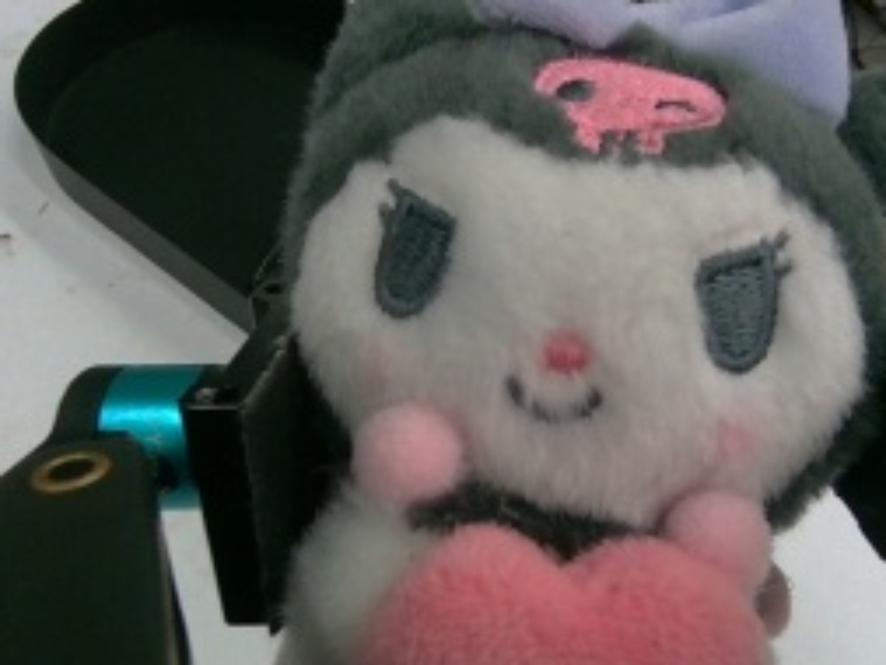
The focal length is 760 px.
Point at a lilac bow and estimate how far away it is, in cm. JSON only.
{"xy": [747, 12], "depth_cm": 8.0}
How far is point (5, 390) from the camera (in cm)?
26.4
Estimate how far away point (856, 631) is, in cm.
24.6
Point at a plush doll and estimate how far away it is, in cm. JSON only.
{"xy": [600, 183], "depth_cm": 7.1}
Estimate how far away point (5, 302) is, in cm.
28.5
